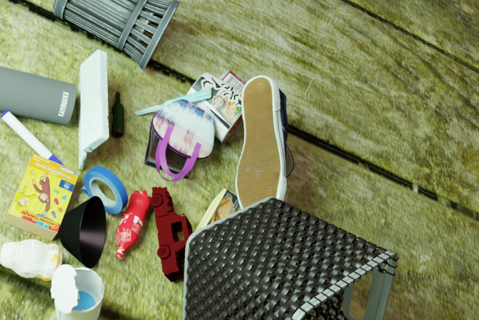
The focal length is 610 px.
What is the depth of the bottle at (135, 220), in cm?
113.1
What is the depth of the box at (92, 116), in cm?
115.9
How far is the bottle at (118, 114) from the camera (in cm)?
125.5
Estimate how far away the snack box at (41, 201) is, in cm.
108.5
